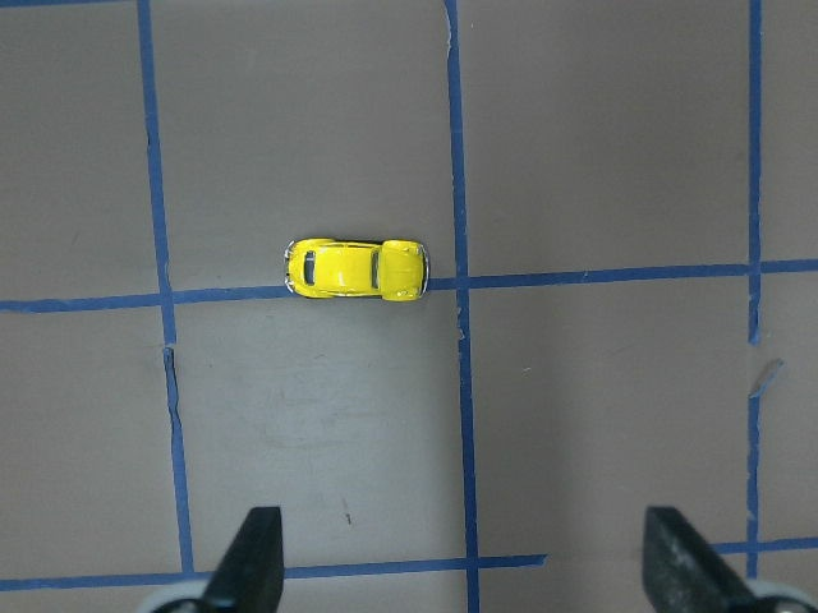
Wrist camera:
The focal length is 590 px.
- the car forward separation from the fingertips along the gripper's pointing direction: 29.5 cm
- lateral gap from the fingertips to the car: left 8.2 cm
